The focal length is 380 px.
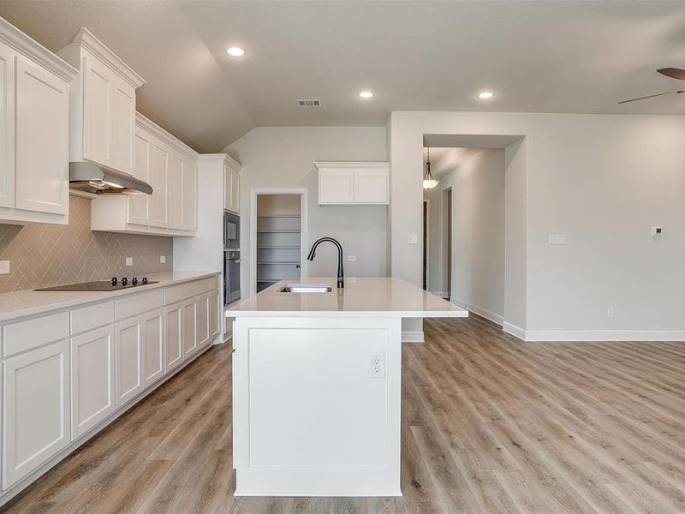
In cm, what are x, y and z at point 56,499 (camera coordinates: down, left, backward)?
(113, 134, -173)

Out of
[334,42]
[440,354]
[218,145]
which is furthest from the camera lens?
[218,145]

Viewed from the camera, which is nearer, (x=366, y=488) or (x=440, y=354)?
(x=366, y=488)

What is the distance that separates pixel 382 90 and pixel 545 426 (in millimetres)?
3489

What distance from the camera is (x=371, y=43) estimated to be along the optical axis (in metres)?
3.18

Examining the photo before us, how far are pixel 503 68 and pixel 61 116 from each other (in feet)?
12.0

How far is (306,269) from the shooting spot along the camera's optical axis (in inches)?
217

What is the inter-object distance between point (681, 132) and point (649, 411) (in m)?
3.99

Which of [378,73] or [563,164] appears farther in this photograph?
[563,164]

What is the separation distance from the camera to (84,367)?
212cm

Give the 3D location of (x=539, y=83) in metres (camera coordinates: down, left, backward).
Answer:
(-1.81, -2.05, -3.96)

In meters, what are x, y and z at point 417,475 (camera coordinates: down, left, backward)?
(1.14, -0.39, -1.96)

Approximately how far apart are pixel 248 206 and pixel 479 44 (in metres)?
3.51

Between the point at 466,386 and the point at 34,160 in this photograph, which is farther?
the point at 466,386

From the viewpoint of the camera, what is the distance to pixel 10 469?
164 cm

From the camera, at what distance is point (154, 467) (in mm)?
2002

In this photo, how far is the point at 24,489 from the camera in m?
1.79

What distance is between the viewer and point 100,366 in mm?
2266

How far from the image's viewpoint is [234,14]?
2794 millimetres

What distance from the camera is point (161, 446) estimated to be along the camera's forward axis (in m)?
2.22

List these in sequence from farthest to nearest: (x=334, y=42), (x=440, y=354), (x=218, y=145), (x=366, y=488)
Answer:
1. (x=218, y=145)
2. (x=440, y=354)
3. (x=334, y=42)
4. (x=366, y=488)

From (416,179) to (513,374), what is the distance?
99.0 inches

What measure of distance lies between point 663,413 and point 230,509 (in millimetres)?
2996
